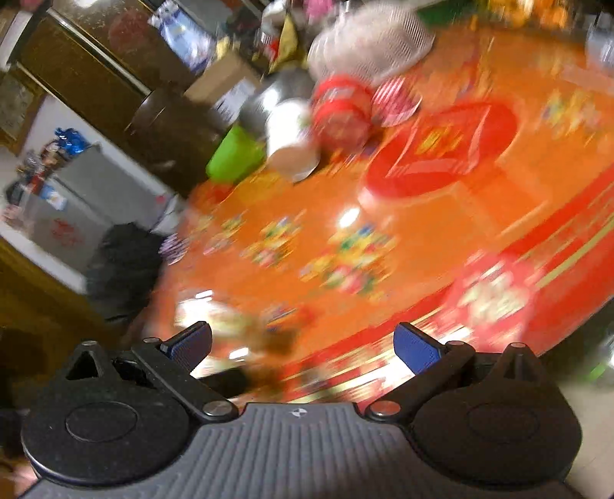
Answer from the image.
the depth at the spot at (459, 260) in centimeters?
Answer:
15.3 cm
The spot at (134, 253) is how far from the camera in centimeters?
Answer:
109.2 cm
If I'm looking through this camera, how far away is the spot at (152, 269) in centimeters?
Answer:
112.0 cm
